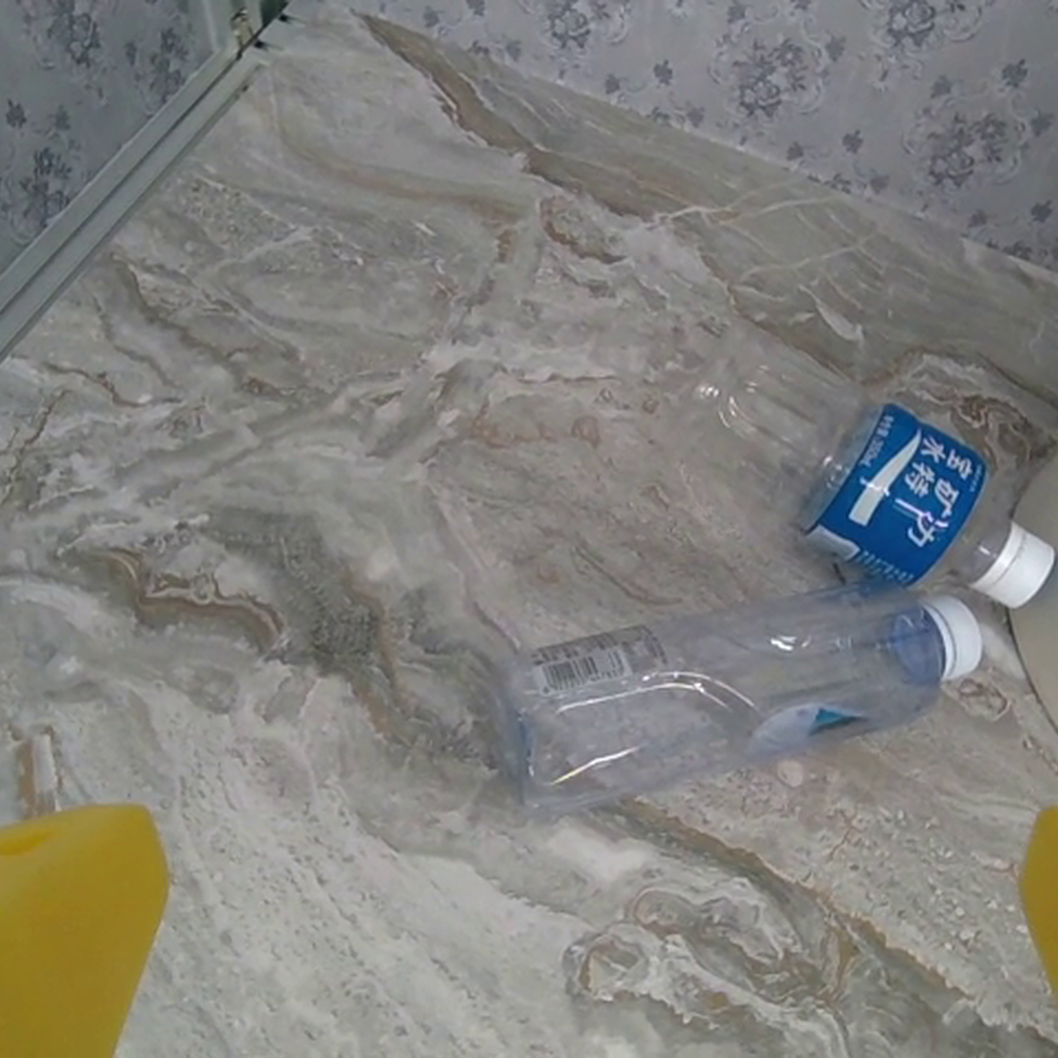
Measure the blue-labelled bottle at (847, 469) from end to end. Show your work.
Real size: about 17.1 cm
Opposite edges: (695, 386), (1045, 577)
Apparent size = sqrt((1045 - 695)^2 + (577 - 386)^2) = 399 px
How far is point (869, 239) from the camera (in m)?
0.480
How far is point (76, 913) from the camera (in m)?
0.080
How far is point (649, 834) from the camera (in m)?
0.310
